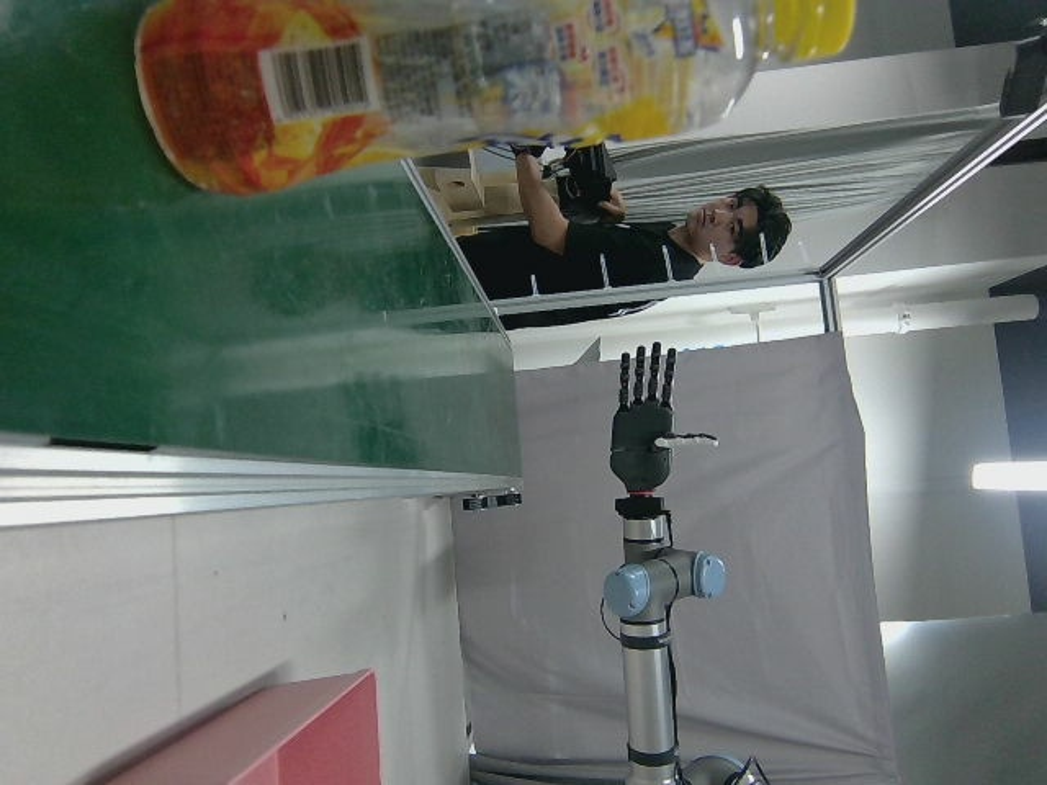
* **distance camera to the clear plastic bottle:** 227 mm
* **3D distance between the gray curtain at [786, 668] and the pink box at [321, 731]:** 1230 mm
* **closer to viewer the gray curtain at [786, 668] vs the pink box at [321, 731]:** The pink box
